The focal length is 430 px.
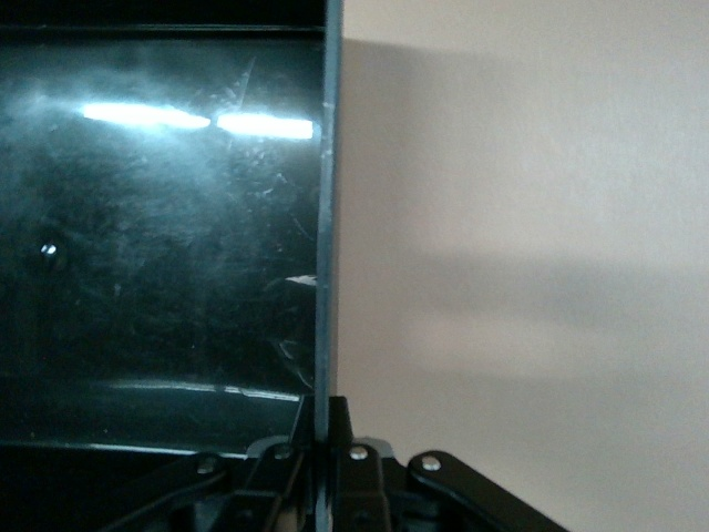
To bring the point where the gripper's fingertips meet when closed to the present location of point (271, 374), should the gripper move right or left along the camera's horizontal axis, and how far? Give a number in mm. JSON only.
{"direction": "left", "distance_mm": 33}

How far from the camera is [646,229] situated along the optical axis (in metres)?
0.216

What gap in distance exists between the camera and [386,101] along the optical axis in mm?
209

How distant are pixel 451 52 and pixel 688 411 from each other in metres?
0.228

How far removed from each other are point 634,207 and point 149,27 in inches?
9.95

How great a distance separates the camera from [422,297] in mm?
225

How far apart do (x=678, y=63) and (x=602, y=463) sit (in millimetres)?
210

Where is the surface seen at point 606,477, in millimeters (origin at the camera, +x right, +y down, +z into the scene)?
(140, 117, 238)

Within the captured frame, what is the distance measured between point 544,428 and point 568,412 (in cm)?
1.6

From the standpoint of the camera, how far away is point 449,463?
0.111 metres

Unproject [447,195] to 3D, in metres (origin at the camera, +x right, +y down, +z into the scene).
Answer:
(0.045, -0.036, 0.216)

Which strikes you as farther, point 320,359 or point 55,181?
point 55,181

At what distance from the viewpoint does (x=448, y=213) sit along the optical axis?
217mm

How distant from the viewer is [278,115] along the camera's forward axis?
203mm

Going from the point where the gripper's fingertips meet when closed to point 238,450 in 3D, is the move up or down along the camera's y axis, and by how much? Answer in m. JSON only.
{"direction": "down", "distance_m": 0.034}

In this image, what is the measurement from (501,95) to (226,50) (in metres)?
0.133

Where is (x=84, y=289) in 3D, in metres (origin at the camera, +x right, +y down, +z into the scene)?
(-0.142, 0.011, 0.221)

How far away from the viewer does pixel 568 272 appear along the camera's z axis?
0.723 ft

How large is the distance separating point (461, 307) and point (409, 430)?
7.5cm

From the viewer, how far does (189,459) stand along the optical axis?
0.114 metres

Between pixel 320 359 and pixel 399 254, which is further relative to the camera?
pixel 399 254

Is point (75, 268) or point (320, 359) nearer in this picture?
point (320, 359)

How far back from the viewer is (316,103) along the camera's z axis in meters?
0.202

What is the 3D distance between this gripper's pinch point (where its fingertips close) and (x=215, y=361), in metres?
0.085

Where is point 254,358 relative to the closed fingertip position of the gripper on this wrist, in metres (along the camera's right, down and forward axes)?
(-0.042, -0.013, 0.055)
